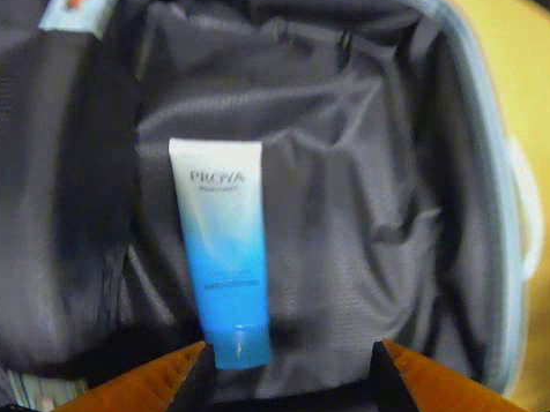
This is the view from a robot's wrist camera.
Wider than 7 cm? I mean the tube. True or false?
False

I'd like the distance from the camera to the blue cap. In cm, please. Number only.
15.6

